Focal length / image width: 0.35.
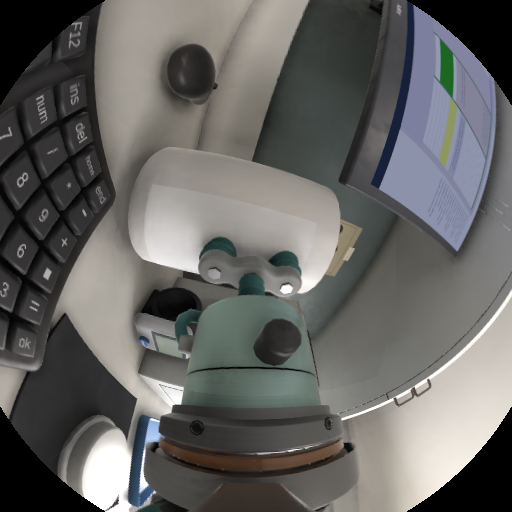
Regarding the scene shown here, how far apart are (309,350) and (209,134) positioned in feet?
1.104

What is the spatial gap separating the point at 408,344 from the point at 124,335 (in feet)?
1.632

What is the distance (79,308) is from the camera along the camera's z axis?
3.21 inches

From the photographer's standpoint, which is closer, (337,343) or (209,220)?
(209,220)

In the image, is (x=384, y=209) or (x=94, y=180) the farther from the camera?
(x=384, y=209)

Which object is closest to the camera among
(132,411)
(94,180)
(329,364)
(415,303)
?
(94,180)

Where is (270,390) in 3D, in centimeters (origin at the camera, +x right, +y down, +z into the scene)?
(0.4, 3.6, 3.8)

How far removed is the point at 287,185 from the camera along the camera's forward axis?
0.426 ft

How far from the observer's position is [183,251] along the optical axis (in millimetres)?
127

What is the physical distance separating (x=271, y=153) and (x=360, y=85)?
26.1 cm

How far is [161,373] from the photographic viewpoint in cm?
20.0

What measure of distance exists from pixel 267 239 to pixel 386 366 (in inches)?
16.94

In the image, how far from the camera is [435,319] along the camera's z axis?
0.204 metres

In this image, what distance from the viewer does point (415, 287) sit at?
276mm

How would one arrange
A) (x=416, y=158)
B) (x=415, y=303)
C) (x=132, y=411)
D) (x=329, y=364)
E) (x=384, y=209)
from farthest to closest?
(x=329, y=364)
(x=384, y=209)
(x=415, y=303)
(x=132, y=411)
(x=416, y=158)

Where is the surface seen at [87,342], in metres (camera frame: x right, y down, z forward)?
(-0.138, 0.071, 0.087)

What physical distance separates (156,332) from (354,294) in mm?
523

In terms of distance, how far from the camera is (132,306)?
175 millimetres

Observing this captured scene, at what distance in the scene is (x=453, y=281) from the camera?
183 mm

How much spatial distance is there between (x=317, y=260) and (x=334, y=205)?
0.049 metres

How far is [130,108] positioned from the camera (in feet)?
0.256

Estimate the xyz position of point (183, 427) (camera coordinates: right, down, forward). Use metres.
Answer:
(-0.017, 0.040, 0.026)

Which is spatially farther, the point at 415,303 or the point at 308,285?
the point at 415,303
